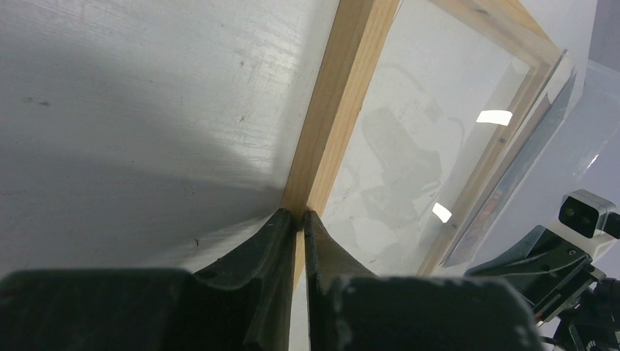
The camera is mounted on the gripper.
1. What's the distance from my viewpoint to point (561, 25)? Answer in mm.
320 millimeters from the camera.
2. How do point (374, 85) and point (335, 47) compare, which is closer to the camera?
Point (335, 47) is nearer.
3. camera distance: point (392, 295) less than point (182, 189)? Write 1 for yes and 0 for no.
1
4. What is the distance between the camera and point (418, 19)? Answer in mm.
The depth is 156 millimeters.
